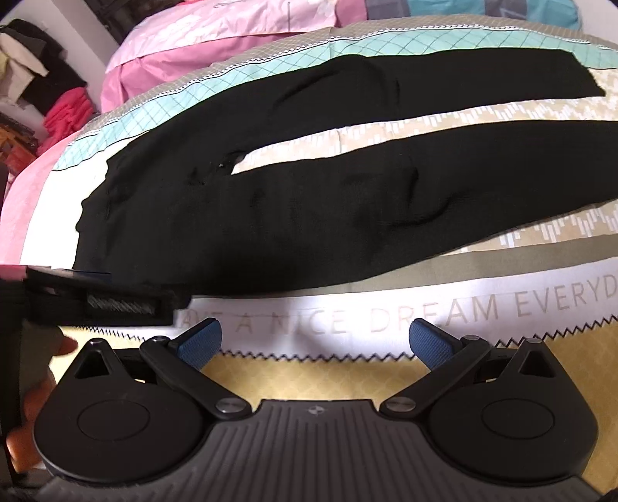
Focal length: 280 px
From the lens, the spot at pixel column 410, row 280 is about 20.1 cm away.
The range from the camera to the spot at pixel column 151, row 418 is 4.6 cm.
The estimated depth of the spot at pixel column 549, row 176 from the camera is 17.9 cm.
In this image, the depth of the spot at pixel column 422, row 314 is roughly 18.8 cm.
